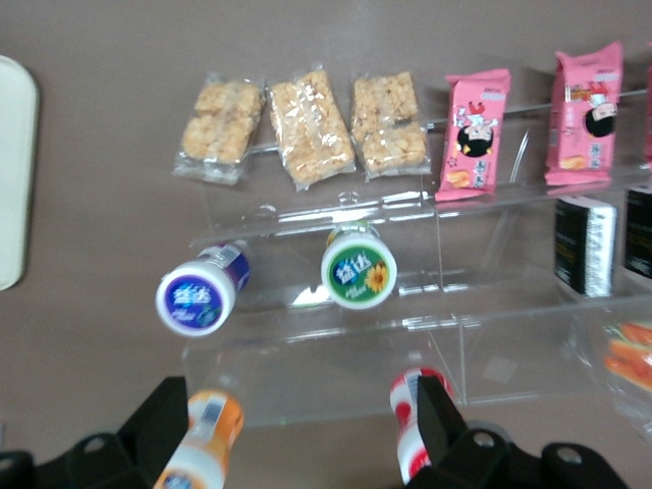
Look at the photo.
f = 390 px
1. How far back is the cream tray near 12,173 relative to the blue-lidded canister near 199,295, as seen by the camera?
153 mm
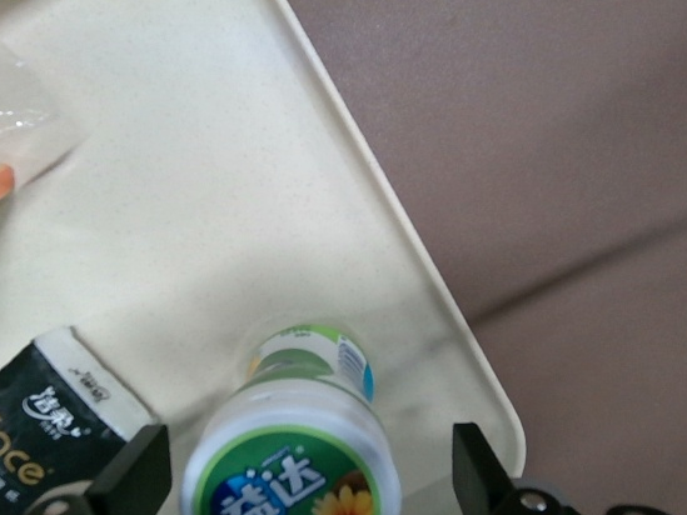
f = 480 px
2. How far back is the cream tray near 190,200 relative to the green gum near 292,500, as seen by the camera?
72 mm
